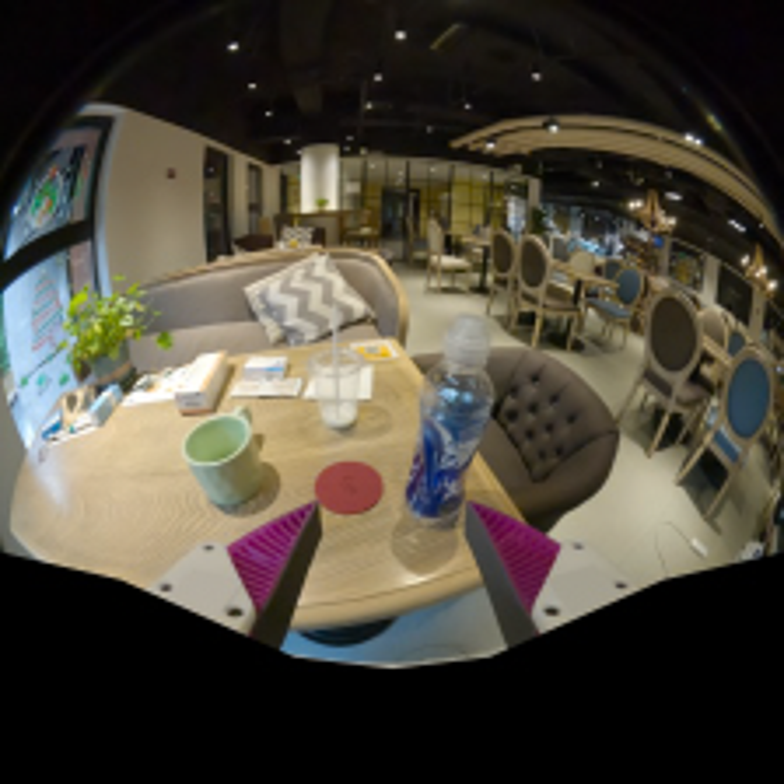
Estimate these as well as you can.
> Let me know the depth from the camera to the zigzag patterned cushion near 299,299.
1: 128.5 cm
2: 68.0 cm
1
